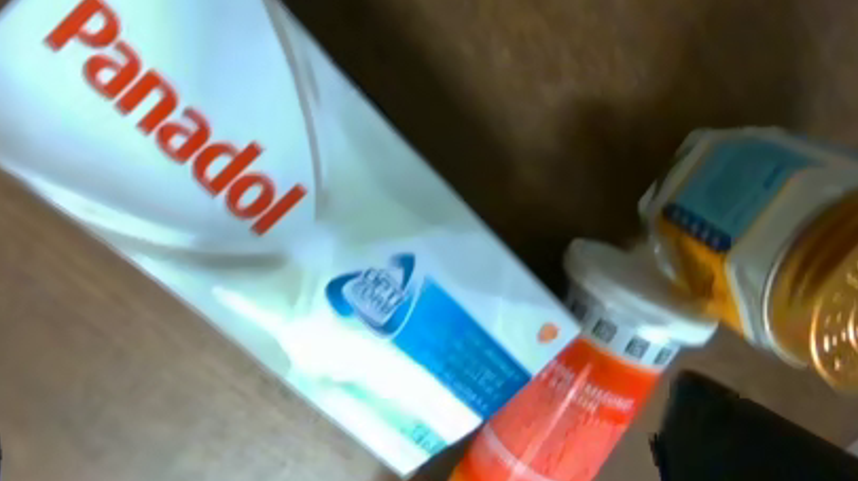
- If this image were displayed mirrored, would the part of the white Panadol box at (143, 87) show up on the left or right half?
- Right.
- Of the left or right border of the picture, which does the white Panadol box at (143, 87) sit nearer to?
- Left.
